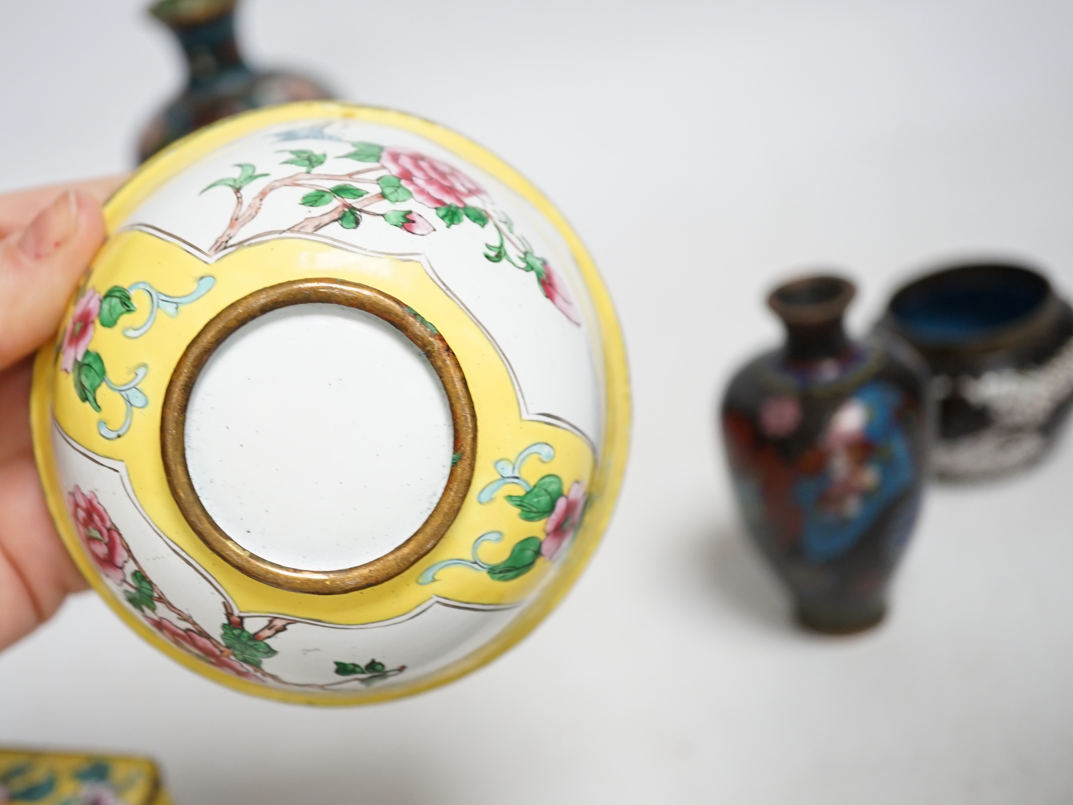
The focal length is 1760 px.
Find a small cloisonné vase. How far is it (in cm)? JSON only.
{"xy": [829, 456], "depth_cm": 49.6}
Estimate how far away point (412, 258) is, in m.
0.353
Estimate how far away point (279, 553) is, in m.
0.350
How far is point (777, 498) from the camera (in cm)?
50.6
